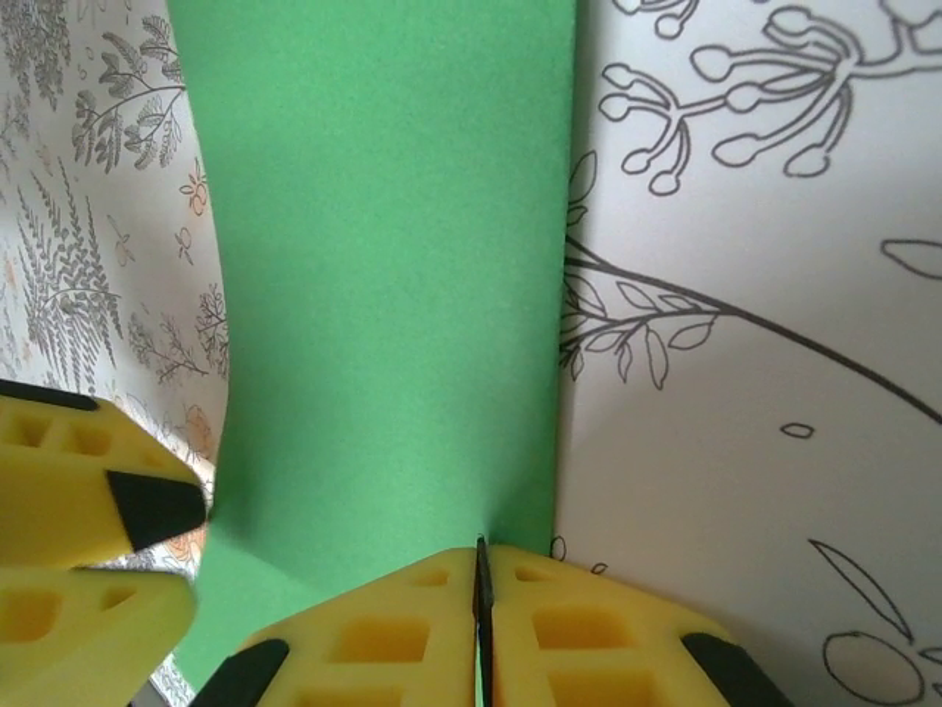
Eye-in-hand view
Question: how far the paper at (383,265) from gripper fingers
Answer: 2.1in.

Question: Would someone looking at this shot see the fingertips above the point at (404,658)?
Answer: Yes.

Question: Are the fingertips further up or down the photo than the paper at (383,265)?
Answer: Down.

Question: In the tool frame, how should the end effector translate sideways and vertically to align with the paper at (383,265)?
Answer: Left by 0.6in, up by 1.8in.

